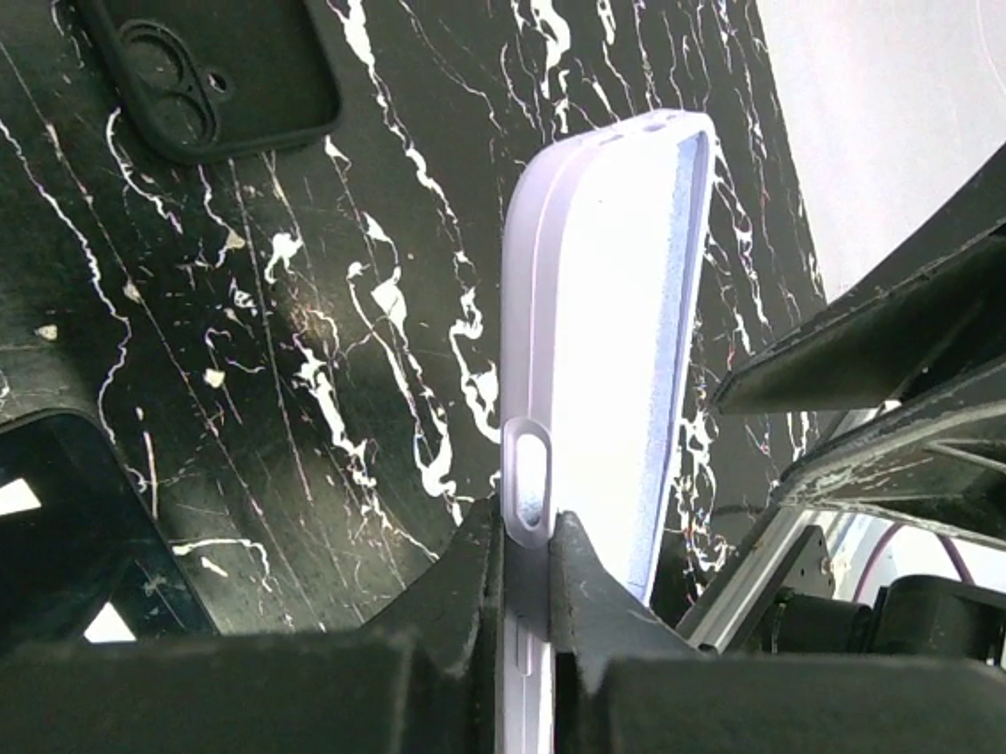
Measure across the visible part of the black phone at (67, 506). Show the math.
Real size ≈ 6.4 cm
Edge pixels: (51, 412), (88, 625)
Size in the image = sqrt((88 - 51)^2 + (625 - 412)^2) = 216 px
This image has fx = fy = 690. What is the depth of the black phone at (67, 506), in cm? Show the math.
Distance = focal length * real size / size in the image = 690 * 6.4 / 216 = 20.4 cm
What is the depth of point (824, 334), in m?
0.177
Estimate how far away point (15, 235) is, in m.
0.197
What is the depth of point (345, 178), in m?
0.273
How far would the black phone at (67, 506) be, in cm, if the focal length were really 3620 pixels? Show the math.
Distance = focal length * real size / size in the image = 3620 * 6.4 / 216 = 107.3 cm
